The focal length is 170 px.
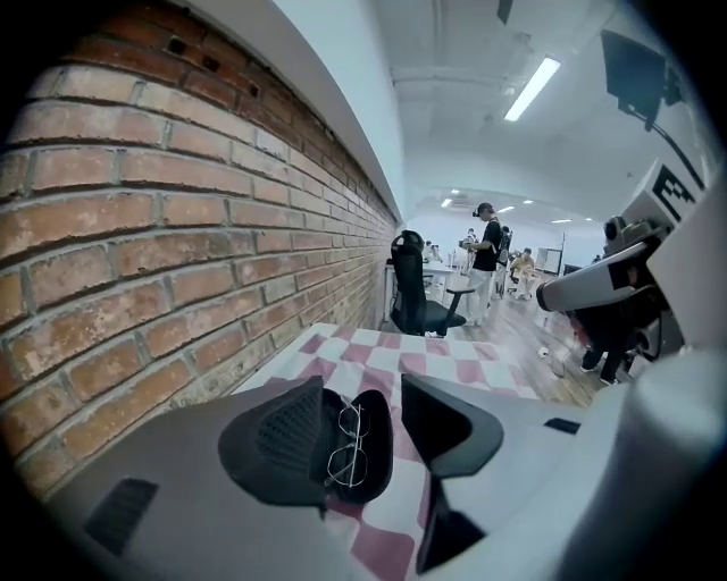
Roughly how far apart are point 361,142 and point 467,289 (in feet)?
3.596

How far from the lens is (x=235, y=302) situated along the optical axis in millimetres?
280

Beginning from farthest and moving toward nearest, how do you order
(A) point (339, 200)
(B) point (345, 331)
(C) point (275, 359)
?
(A) point (339, 200), (B) point (345, 331), (C) point (275, 359)

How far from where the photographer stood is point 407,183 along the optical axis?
103.80 inches

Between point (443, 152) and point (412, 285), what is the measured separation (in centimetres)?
278.1

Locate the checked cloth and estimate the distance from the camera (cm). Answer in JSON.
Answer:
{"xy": [456, 351], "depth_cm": 40.8}

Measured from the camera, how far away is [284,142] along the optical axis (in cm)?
32.6

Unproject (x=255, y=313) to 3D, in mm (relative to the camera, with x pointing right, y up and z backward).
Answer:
(-230, -44, -327)

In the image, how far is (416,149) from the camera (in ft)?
7.816

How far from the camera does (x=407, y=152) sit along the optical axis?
2.442 meters

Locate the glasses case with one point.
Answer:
(373, 436)

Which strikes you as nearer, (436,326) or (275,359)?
(275,359)

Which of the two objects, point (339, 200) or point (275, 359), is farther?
point (339, 200)

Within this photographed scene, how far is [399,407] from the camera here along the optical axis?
25.6cm

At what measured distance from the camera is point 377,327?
185.6 cm

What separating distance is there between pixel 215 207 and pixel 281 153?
0.232 metres

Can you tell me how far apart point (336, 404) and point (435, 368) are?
23.0 centimetres

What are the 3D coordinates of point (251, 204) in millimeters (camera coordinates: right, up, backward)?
(-225, 177, -287)

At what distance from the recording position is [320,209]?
1.786ft
